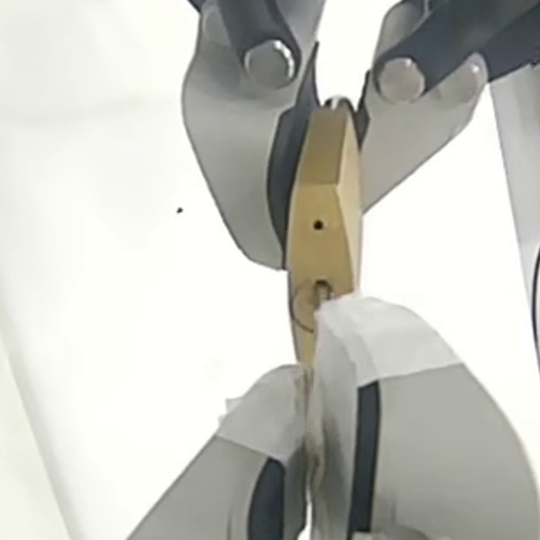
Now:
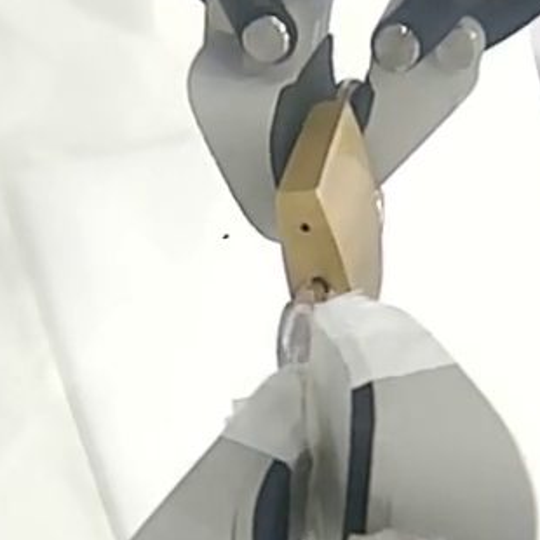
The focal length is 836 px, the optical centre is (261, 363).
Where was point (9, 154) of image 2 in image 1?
out of view
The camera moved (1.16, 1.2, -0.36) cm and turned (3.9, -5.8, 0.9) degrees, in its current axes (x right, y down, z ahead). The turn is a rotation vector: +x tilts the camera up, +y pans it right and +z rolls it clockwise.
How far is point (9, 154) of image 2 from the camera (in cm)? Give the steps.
Match in image 1: out of view, so can't triangulate
Depth ≈ 25.6 cm
